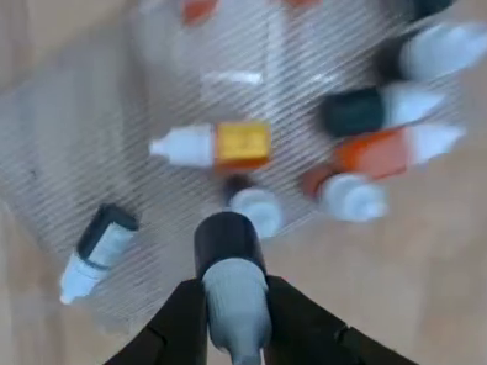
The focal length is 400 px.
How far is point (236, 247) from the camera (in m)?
0.10
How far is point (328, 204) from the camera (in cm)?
17.1
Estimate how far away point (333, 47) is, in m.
0.17
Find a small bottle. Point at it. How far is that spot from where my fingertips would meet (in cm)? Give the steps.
Where the fingertips would meet: pixel (231, 292), depth ≈ 10.9 cm
Small bottle: pixel (111, 228), depth ≈ 17.0 cm
Forward = object depth − fingertip depth = 17.0 − 10.9 = 6.1 cm
Right of the fingertips ≈ -4.5 cm
Down from the fingertips ≈ -1.7 cm
Total distance = √(forward² + right² + down²) = √(6.1² + (-4.5)² + (-1.7)²) = 7.8 cm
